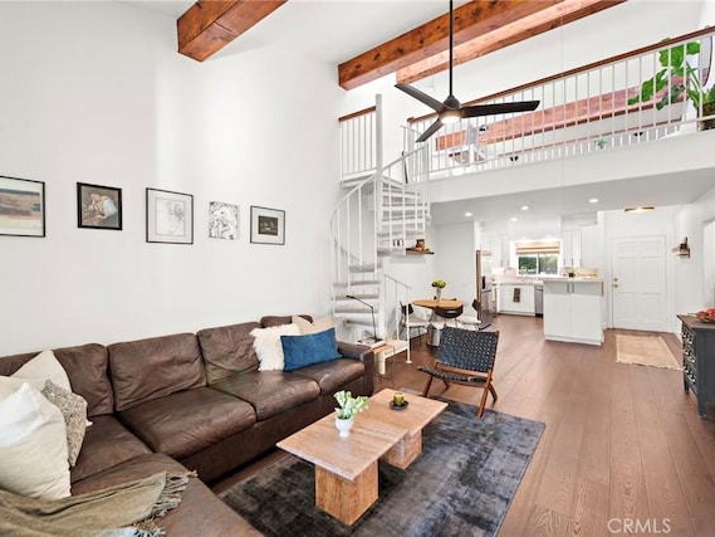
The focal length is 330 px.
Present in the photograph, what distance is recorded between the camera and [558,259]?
880cm

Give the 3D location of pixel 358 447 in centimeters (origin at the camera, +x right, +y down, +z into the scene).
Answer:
(1, 101, 189)

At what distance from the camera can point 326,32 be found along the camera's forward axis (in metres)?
4.02

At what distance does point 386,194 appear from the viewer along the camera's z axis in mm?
4453

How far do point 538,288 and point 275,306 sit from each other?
7428 mm

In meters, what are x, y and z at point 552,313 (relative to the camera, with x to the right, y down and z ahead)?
(3.53, 0.82, 5.94)

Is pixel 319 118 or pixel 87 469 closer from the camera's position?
pixel 87 469

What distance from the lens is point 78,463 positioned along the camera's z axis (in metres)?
1.72

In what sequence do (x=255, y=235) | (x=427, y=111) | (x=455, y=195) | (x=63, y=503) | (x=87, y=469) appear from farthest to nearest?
1. (x=427, y=111)
2. (x=455, y=195)
3. (x=255, y=235)
4. (x=87, y=469)
5. (x=63, y=503)

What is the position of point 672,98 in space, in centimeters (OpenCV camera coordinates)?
(348, -187, 359)

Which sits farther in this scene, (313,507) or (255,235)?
(255,235)

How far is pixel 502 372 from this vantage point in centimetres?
425

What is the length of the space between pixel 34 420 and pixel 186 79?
9.81 feet

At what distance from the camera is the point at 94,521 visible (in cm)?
128

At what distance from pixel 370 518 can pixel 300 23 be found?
4.64 metres

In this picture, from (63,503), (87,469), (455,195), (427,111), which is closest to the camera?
(63,503)

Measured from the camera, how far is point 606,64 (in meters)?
3.47

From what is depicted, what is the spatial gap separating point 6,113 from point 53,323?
145 centimetres

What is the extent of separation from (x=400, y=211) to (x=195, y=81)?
274 cm

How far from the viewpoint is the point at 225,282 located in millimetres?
3482

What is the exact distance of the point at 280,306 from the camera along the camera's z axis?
3.99 metres

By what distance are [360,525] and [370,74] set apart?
5.00 metres

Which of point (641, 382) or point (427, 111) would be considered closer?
point (641, 382)
